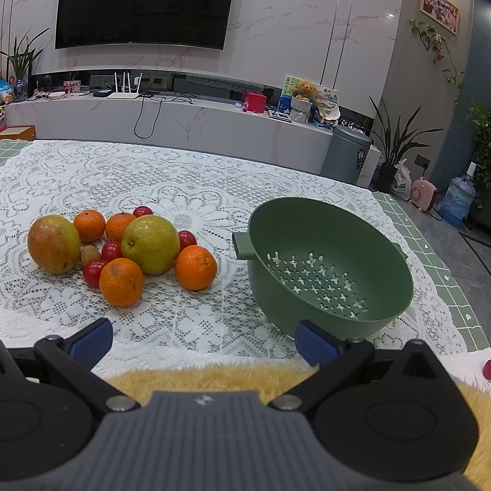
1. Reading the objects left to right like words in a sentence, does the orange at (121, 278) come after or before the green colander?
before
2. From the camera's viewpoint, would 'go right of the green colander' be a good hint for finding the orange at (121, 278)?
no
3. Which should you avoid if you want the larger object, the orange at (121, 278) or the green colander?
the orange
4. If a gripper is opened to exactly fit the orange at (121, 278) and then used on the green colander, would the opening be too wide or too narrow?
too narrow
